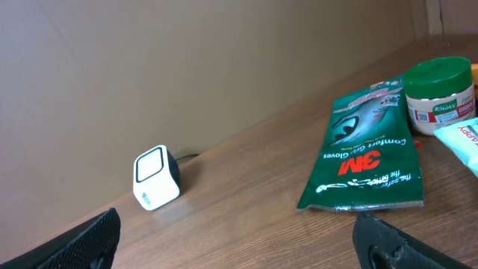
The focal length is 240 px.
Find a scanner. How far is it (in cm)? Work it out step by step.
Pixel: (156, 177)
Endpoints: (133, 189), (178, 166)
Size in pixels = sqrt((178 - 133)**2 + (189 - 166)**2) = 51 px
Real size ~ 10.7 cm
Distance = focal length * real size / size in pixels = 240 * 10.7 / 51 = 50.4 cm
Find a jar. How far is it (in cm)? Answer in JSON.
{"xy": [438, 93], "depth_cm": 28.7}
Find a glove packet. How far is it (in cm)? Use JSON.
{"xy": [366, 149], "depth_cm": 33.1}
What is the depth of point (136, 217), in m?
0.534
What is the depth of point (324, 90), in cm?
60.9
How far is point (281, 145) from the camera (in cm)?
49.1
